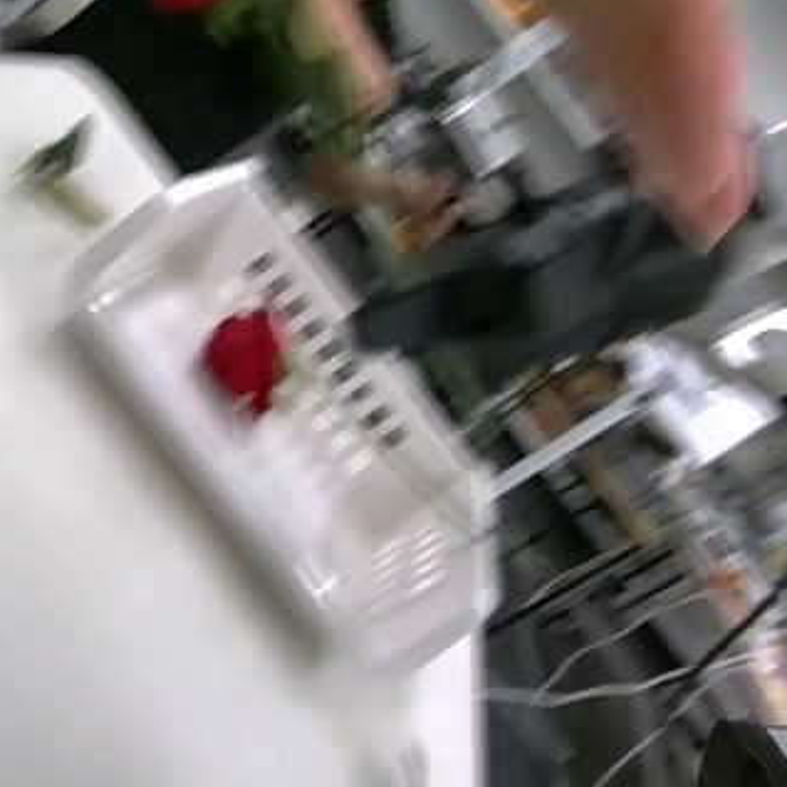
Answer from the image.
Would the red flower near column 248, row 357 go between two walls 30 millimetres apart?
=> No
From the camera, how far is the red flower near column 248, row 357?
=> About 755 millimetres
